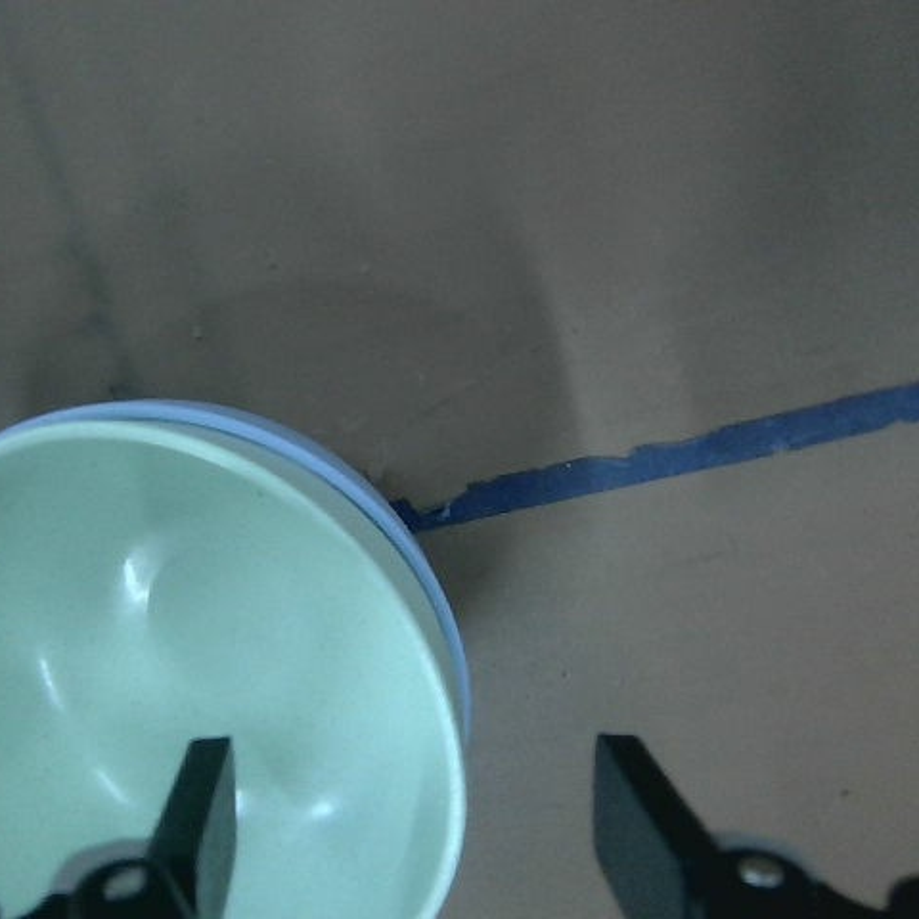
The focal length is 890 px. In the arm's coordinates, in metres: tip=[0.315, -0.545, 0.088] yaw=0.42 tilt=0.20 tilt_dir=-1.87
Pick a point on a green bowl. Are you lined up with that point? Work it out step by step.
Green bowl: at (106, 594)
Spot straight below the gripper: (433, 601)
Error right in the image ≈ -0.085 m
Error up in the image ≈ 0.005 m
Image right, in the arm's axes = (cos(yaw), sin(yaw)) = (cos(0.42), sin(0.42)) = (0.913, 0.408)
Image up, in the arm's axes = (-sin(yaw), cos(yaw)) = (-0.408, 0.913)
Move = error right · image right + error up · image up = -0.085 · (0.913, 0.408) + 0.005 · (-0.408, 0.913) = (-0.080, -0.030) m
Goal = tip + move = (0.315, -0.545) + (-0.080, -0.030) = (0.235, -0.575) m
Distance to move = √((-0.080)² + (-0.030)²) = 0.085 m
Lined up (within 0.02 m)? 0.085 ≥ 0.02, so no
